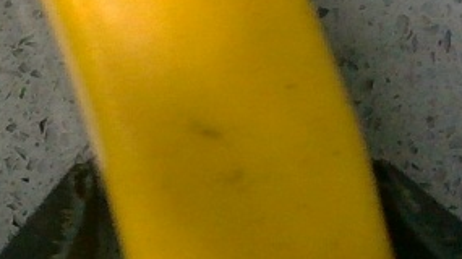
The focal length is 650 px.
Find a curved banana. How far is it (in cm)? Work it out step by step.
Position in the image: (221, 122)
Endpoints: (70, 69), (308, 0)
Size in pixels = √((308 − 70)² + (69 − 0)²) = 248 px
True size ≈ 3.1 cm
Depth = focal length × true size / size in pixels = 650 × 3.1 / 248 = 8.1 cm
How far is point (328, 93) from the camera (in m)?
0.08
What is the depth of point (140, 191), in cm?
7.5
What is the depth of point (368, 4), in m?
0.12
